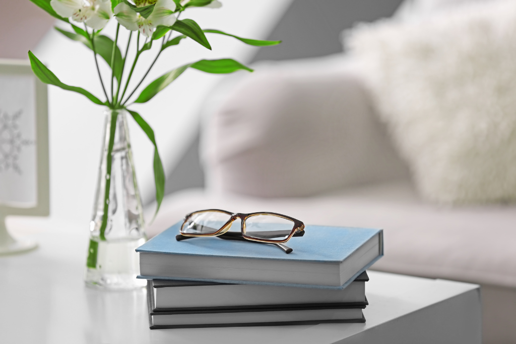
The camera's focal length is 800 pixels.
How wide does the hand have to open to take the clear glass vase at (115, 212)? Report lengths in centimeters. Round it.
About 6 centimeters, judging by the image.
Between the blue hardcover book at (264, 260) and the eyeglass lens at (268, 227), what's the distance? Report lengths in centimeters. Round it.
My estimate is 7 centimeters.
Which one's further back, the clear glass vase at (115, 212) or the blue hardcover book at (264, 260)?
The clear glass vase is the more distant one.
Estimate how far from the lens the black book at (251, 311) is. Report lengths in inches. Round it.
I'd say 32 inches.
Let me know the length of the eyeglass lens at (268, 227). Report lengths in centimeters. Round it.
5 centimeters, roughly.
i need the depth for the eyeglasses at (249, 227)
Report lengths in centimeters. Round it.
Depth: 87 centimeters.
